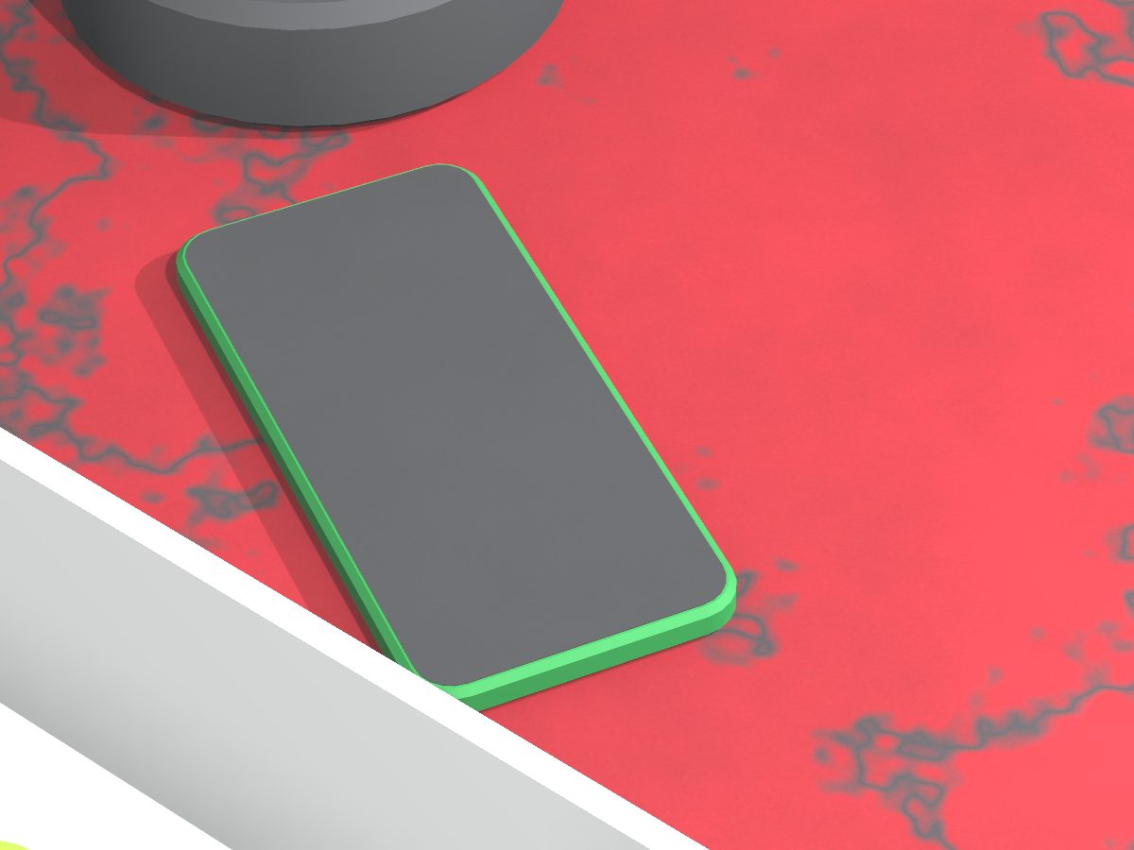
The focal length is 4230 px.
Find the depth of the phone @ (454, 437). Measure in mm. 844
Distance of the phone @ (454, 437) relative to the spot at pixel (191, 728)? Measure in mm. 110
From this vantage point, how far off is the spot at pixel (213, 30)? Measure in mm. 902
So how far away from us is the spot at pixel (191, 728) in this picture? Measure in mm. 758
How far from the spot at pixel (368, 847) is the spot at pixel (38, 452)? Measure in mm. 91
